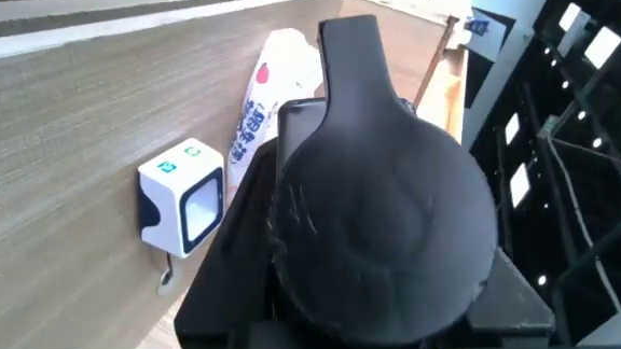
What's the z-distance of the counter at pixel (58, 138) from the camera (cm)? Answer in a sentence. The counter at pixel (58, 138) sits 25.2cm from the camera.
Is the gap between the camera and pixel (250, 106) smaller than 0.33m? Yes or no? No.
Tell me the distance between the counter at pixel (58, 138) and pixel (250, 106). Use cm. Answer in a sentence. The estimated distance from pixel (250, 106) to the counter at pixel (58, 138) is 29.4cm.
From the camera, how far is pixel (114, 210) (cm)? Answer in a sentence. The camera is separated from pixel (114, 210) by 34.9cm.
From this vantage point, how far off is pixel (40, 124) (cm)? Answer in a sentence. Measured from the camera, pixel (40, 124) is 23.4cm away.
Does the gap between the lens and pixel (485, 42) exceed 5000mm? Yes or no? No.
